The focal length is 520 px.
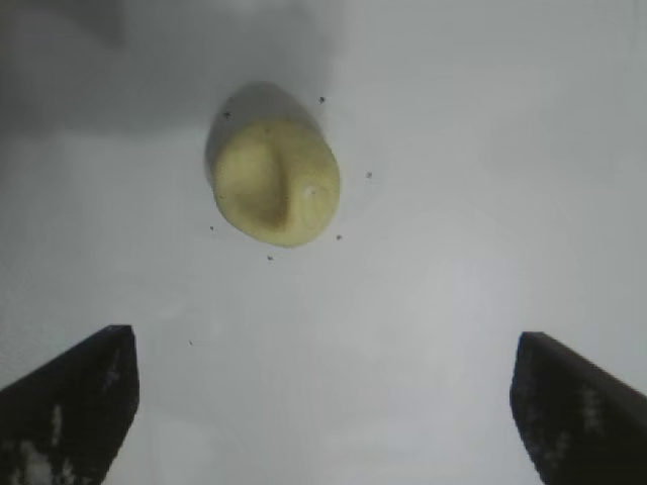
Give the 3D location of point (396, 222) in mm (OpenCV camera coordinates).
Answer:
(37, -4, 271)

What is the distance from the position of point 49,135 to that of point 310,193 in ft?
0.451

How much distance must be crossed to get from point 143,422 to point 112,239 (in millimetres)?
104

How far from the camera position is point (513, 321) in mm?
284

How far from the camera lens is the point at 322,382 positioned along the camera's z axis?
28.8cm

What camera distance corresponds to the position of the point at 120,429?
0.113 meters

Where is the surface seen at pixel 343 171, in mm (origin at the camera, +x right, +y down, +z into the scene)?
(8, -31, 263)

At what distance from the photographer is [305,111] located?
0.256 m

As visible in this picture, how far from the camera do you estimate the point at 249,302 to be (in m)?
0.278

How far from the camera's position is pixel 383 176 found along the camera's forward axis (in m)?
0.265

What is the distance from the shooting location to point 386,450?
0.296 metres

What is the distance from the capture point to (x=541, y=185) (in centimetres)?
27.0

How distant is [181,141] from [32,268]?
10.3 cm

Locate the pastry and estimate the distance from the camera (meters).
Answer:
[275,184], 0.230 meters

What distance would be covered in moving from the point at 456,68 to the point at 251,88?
0.101m
